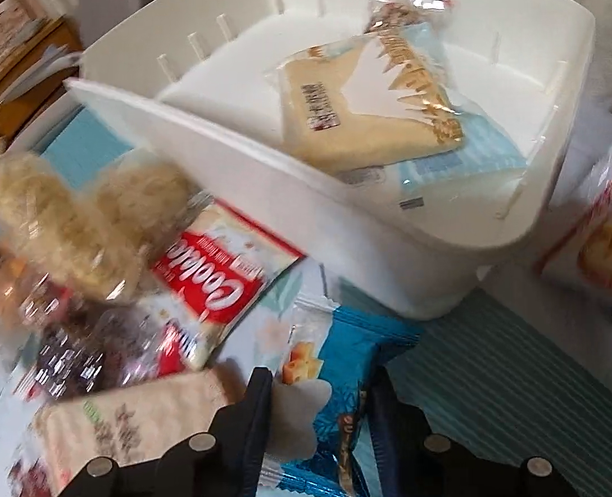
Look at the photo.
the spot at pixel (120, 52) z-depth:
22.8 centimetres.
the spot at pixel (188, 313)/the spot at pixel (321, 314) farther from lens:
The spot at pixel (188, 313).
can see the ribbed teal mat:
YES.
